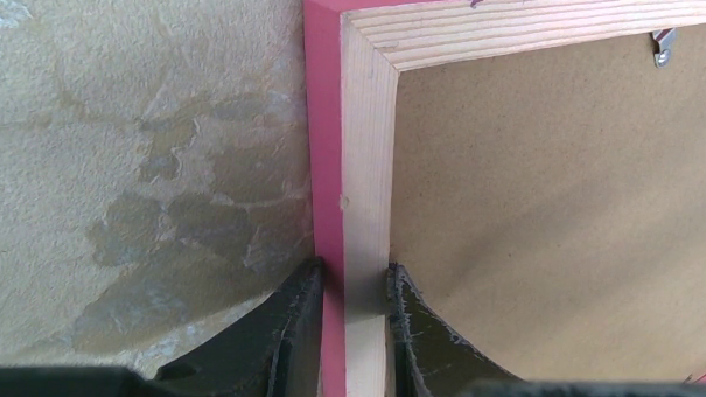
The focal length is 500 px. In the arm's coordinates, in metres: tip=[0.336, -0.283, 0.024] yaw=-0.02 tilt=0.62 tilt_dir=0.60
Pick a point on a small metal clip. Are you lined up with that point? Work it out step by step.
Small metal clip: at (664, 35)
Spot straight below the gripper: (345, 259)
Error right in the picture ≈ 0.113 m
Error up in the picture ≈ 0.059 m
Picture right, in the arm's axes = (cos(yaw), sin(yaw)) = (cos(-0.02), sin(-0.02)) = (1.000, -0.020)
Picture up, in the arm's axes = (-sin(yaw), cos(yaw)) = (0.020, 1.000)
Move = error right * picture right + error up * picture up = 0.113 * (1.000, -0.020) + 0.059 * (0.020, 1.000) = (0.114, 0.057) m
Goal = tip + move = (0.336, -0.283) + (0.114, 0.057) = (0.450, -0.226) m
Distance to move = sqrt(0.114^2 + 0.057^2) = 0.127 m
Lined up (within 0.02 m)? 0.127 >= 0.02, so no
